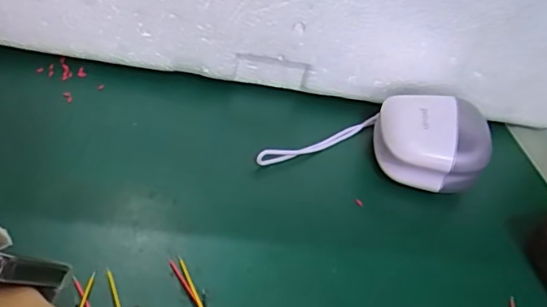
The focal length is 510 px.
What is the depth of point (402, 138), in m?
0.264
